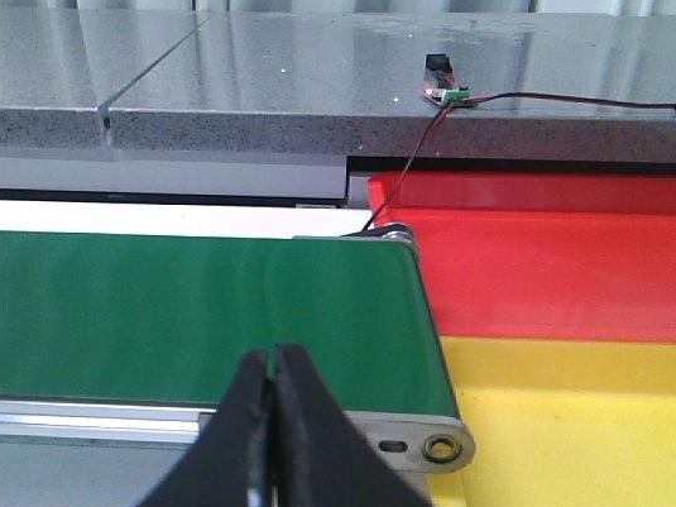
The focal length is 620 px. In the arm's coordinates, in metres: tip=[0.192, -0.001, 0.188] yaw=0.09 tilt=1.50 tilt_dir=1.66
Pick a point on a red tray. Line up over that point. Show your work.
Red tray: pixel (550, 267)
Spot straight below the gripper: below the picture
Error right in the picture ≈ 0.215 m
Error up in the picture ≈ 0.347 m
Picture right, in the arm's axes = (cos(yaw), sin(yaw)) = (cos(0.09), sin(0.09)) = (0.996, 0.090)
Picture up, in the arm's axes = (-sin(yaw), cos(yaw)) = (-0.090, 0.996)
Move = error right × picture right + error up × picture up = 0.215 × (0.996, 0.090) + 0.347 × (-0.090, 0.996) = (0.183, 0.365) m
New position = tip + move = (0.192, -0.001) + (0.183, 0.365) = (0.375, 0.364) m
Distance to move = √(0.183² + 0.365²) = 0.408 m
Lined up to begin with (within 0.02 m)? 0.408 ≥ 0.02, so no
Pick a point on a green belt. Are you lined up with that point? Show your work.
Green belt: pixel (145, 311)
Spot straight below the gripper: below the picture
Error right in the picture ≈ -0.071 m
Error up in the picture ≈ 0.185 m
Picture right, in the arm's axes = (cos(yaw), sin(yaw)) = (cos(0.09), sin(0.09)) = (0.996, 0.090)
Picture up, in the arm's axes = (-sin(yaw), cos(yaw)) = (-0.090, 0.996)
Move = error right × picture right + error up × picture up = -0.071 × (0.996, 0.090) + 0.185 × (-0.090, 0.996) = (-0.087, 0.178) m
New position = tip + move = (0.192, -0.001) + (-0.087, 0.178) = (0.105, 0.177) m
Distance to move = √((-0.087)² + 0.178²) = 0.198 m
Lined up (within 0.02 m)? 0.198 ≥ 0.02, so no
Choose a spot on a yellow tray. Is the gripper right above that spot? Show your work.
Yellow tray: pixel (575, 430)
Spot straight below the gripper: below the picture
Error right in the picture ≈ 0.158 m
Error up in the picture ≈ 0.171 m
Picture right, in the arm's axes = (cos(yaw), sin(yaw)) = (cos(0.09), sin(0.09)) = (0.996, 0.090)
Picture up, in the arm's axes = (-sin(yaw), cos(yaw)) = (-0.090, 0.996)
Move = error right × picture right + error up × picture up = 0.158 × (0.996, 0.090) + 0.171 × (-0.090, 0.996) = (0.142, 0.185) m
New position = tip + move = (0.192, -0.001) + (0.142, 0.185) = (0.334, 0.184) m
Distance to move = √(0.142² + 0.185²) = 0.233 m
Lined up (within 0.02 m)? 0.233 ≥ 0.02, so no
